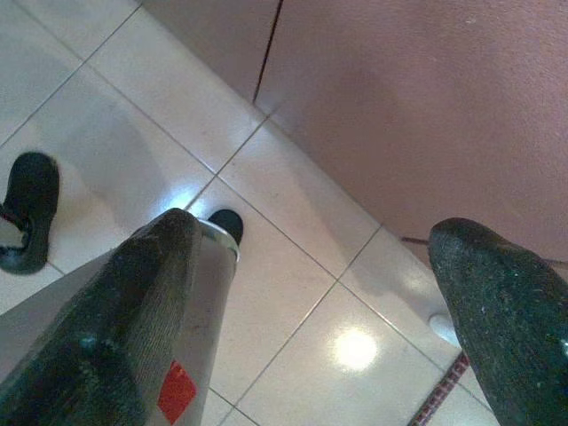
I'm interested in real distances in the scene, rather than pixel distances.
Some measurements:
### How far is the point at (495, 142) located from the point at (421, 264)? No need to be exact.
The vector from the point at (495, 142) to the point at (421, 264) has a length of 488 millimeters.

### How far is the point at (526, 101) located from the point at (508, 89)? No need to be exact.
The vector from the point at (526, 101) to the point at (508, 89) has a length of 13 millimeters.

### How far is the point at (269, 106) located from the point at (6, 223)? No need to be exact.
The vector from the point at (269, 106) to the point at (6, 223) has a length of 449 millimeters.

